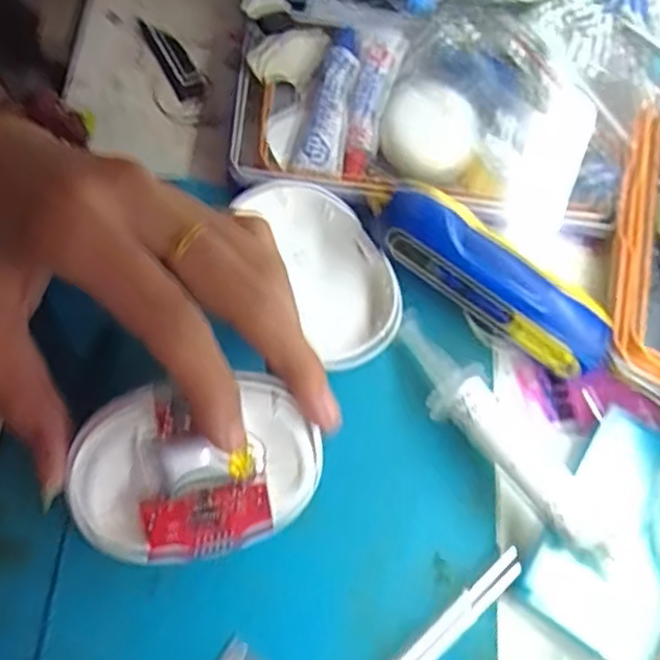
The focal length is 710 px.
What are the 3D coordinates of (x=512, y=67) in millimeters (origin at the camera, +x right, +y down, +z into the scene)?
(89, -129, 346)

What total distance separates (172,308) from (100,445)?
0.184 feet

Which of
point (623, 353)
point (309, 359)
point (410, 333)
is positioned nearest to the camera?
point (309, 359)

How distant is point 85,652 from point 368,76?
279mm

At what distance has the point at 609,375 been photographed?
0.999 ft

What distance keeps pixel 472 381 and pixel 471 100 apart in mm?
144

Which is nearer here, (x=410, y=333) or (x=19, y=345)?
(x=19, y=345)

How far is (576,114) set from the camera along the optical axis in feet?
1.097

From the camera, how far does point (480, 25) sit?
0.359 m

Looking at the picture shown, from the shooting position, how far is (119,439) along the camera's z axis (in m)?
0.233

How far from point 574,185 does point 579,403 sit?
107 mm

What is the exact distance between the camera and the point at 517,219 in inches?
13.77

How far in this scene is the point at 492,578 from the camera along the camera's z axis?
273mm

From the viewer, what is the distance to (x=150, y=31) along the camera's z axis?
1.190ft

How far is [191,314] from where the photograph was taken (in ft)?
0.713

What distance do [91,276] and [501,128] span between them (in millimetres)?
216

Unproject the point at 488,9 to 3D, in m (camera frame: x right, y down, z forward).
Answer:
(0.080, -0.161, 0.355)

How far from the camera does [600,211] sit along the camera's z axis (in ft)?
1.123

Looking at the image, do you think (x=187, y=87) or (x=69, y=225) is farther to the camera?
(x=187, y=87)

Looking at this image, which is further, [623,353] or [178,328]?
[623,353]

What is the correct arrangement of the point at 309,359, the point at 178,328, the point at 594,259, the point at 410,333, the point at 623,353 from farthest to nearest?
the point at 594,259 → the point at 410,333 → the point at 623,353 → the point at 309,359 → the point at 178,328

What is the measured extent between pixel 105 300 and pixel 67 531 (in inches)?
3.78

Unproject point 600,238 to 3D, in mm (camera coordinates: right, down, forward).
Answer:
(133, -45, 346)
